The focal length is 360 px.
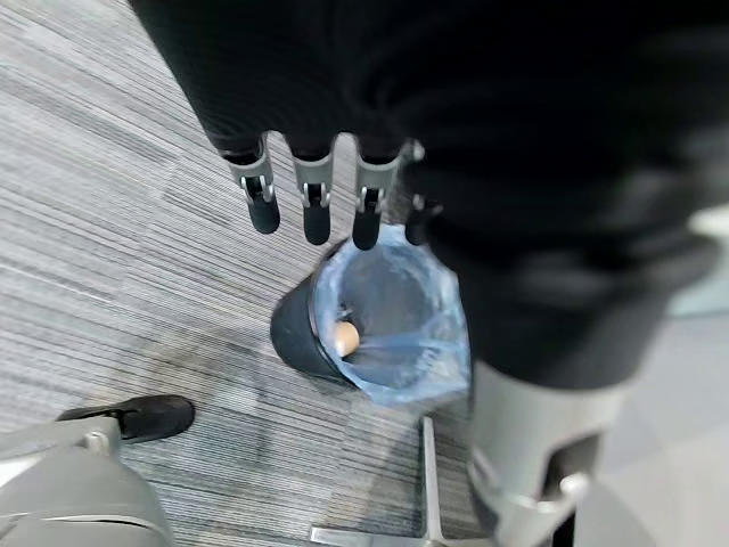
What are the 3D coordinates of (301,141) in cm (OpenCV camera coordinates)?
(-2.4, -5.2, 12.1)

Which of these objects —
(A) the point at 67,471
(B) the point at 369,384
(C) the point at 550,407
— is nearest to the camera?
(C) the point at 550,407

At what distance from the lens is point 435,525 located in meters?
0.65

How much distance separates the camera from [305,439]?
0.60 metres

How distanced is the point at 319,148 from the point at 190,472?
21.79 inches

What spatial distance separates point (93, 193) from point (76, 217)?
0.04 meters

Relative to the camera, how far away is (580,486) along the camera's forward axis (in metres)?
0.07

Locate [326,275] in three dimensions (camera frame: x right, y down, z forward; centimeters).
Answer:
(-5.9, -2.4, 45.8)

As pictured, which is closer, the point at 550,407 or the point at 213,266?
the point at 550,407

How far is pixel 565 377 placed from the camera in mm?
57

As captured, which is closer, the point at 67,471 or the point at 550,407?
the point at 550,407

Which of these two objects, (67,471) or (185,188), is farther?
(185,188)

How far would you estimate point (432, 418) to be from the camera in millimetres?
716

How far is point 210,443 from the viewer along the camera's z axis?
1.768 feet

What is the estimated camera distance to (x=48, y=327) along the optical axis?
478 millimetres

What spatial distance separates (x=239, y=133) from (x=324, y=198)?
93mm

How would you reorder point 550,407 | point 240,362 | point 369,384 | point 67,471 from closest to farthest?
point 550,407 → point 67,471 → point 369,384 → point 240,362

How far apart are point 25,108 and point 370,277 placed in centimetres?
55.5

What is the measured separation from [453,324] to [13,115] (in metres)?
0.69

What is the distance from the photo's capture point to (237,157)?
13.0cm

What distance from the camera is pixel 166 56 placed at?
6.7cm

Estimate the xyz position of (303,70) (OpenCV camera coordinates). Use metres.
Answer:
(-0.012, -0.039, 0.063)

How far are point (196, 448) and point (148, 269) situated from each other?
276 mm
